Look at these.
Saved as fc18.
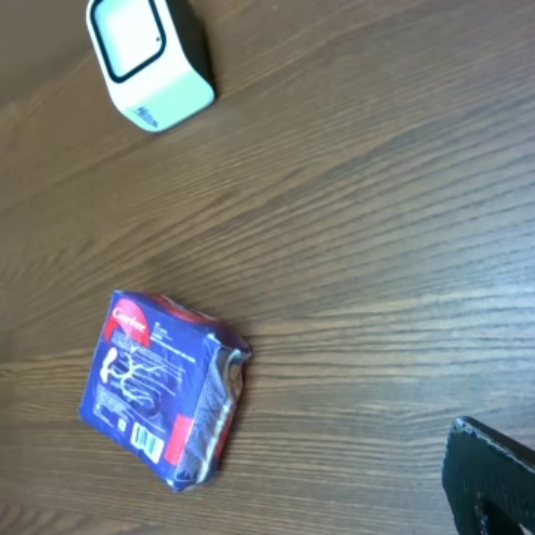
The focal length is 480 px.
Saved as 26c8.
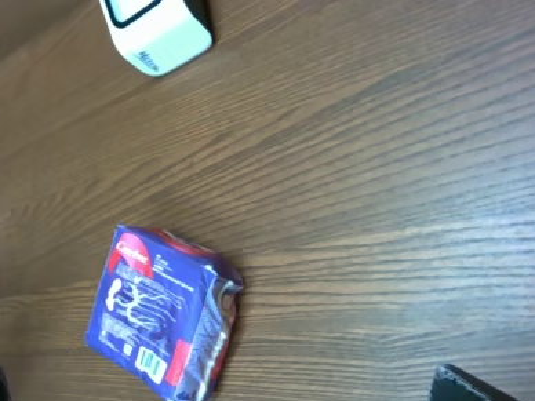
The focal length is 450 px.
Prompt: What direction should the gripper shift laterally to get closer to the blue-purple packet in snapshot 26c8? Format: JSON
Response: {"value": "left"}

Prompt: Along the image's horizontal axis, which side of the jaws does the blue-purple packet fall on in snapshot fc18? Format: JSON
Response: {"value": "left"}

